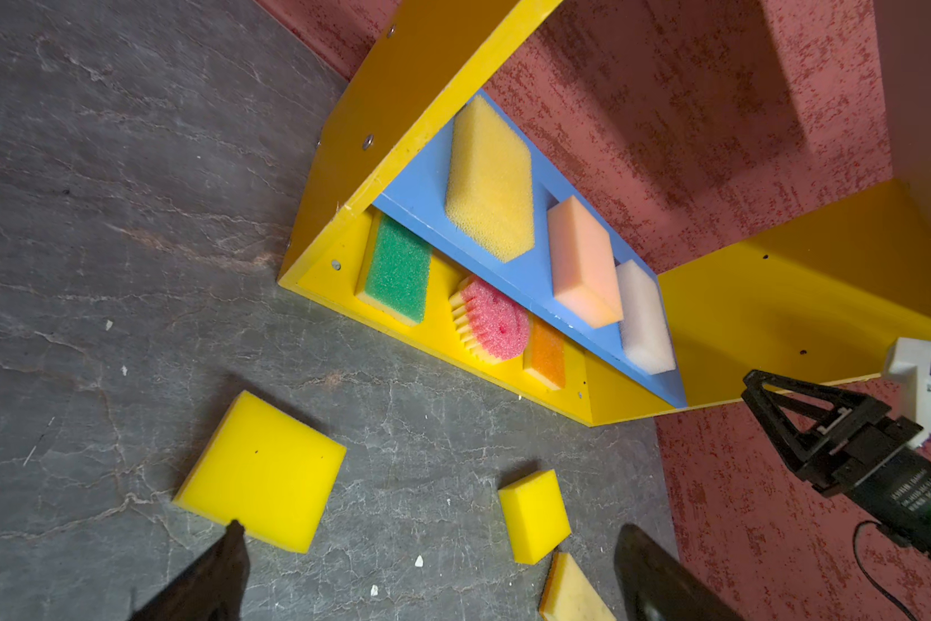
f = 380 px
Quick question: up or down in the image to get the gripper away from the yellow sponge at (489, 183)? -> Down.
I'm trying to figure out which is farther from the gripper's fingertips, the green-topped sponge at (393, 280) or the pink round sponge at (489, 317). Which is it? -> The pink round sponge.
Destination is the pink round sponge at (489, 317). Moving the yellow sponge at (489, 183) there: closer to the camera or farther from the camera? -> Farther.
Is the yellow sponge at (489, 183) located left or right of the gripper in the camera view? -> Right.
